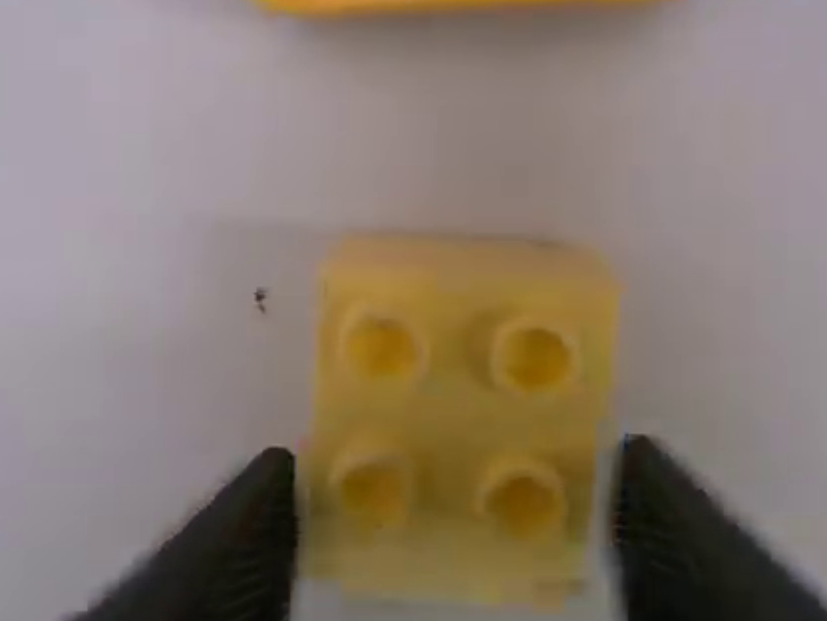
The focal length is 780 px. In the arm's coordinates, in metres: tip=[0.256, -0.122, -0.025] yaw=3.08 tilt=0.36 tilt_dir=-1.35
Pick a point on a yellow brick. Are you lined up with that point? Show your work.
Yellow brick: at (468, 416)
Going straight down, the gripper lands at: (458, 486)
Error right in the picture ≈ 0.002 m
Error up in the picture ≈ 0.012 m
Picture right, in the arm's axes = (cos(yaw), sin(yaw)) = (cos(3.08), sin(3.08)) = (-0.998, 0.062)
Picture up, in the arm's axes = (-sin(yaw), cos(yaw)) = (-0.062, -0.998)
Move = error right × picture right + error up × picture up = 0.002 × (-0.998, 0.062) + 0.012 × (-0.062, -0.998) = (-0.003, -0.012) m
Target = tip + move = (0.256, -0.122) + (-0.003, -0.012) = (0.253, -0.134) m
Length of the move = √((-0.003)² + (-0.012)²) = 0.012 m
Lined up (within 0.02 m)? 0.012 < 0.02, so yes
